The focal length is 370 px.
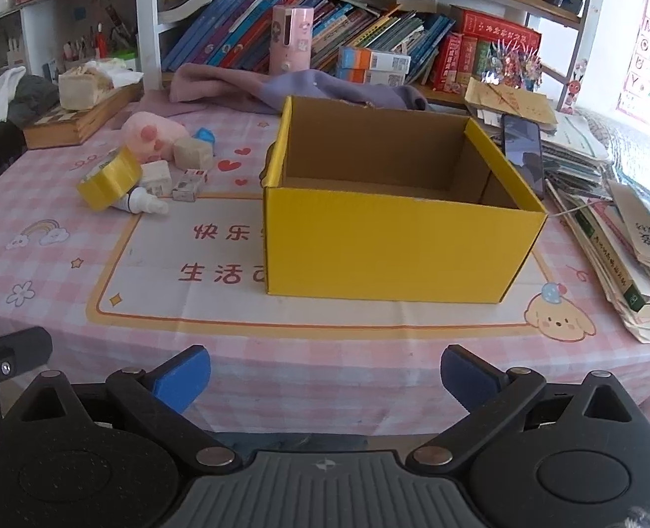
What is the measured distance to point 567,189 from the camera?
0.503 metres

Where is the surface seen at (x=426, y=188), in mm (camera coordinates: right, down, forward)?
(144, -107, 506)

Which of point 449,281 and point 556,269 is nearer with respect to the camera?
point 449,281

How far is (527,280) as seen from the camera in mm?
393

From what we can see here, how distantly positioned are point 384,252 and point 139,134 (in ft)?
1.214

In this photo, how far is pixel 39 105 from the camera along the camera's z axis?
0.613m

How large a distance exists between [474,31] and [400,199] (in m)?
0.709

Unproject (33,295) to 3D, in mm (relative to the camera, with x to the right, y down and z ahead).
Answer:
(-314, 35, 307)

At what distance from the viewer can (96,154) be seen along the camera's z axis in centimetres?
52.2

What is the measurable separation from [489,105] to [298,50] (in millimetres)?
387

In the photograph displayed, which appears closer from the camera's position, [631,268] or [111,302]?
[111,302]

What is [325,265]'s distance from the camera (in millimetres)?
319

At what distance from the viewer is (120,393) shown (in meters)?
0.071

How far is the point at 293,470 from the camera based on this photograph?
5.4 cm

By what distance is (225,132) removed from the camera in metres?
0.594

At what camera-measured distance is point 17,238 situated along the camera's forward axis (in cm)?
36.3

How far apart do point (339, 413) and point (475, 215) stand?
235mm

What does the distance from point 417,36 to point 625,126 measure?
0.839m

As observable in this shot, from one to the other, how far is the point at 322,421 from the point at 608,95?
1.348m

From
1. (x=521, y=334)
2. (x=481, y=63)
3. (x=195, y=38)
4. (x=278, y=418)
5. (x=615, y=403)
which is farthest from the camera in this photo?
(x=481, y=63)

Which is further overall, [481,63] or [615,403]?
[481,63]

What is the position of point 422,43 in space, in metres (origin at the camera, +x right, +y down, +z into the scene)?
(0.219, -0.495, 0.707)

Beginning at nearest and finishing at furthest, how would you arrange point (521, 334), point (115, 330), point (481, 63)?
1. point (115, 330)
2. point (521, 334)
3. point (481, 63)
